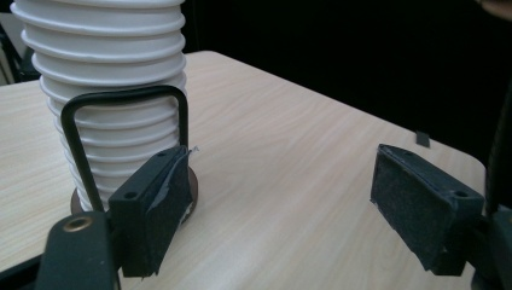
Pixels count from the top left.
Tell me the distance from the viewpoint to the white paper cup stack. 13.1 centimeters.
